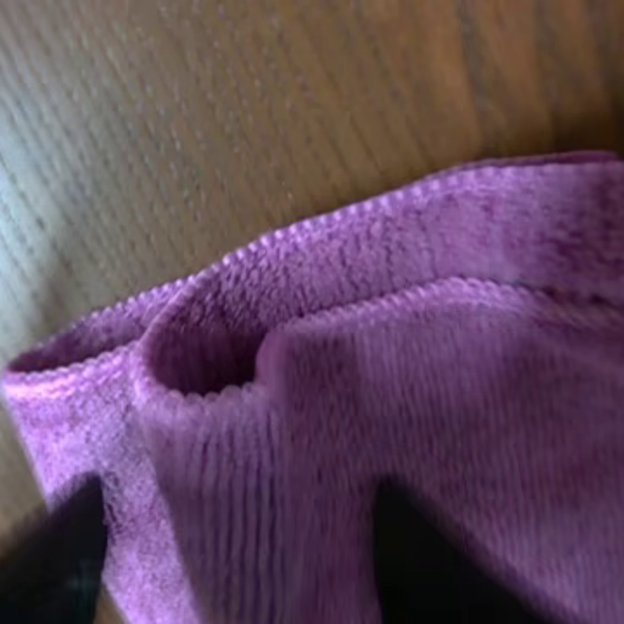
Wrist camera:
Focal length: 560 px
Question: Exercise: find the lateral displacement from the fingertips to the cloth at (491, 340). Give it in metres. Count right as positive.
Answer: +0.060

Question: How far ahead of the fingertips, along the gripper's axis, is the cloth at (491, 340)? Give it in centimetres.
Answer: 4.4

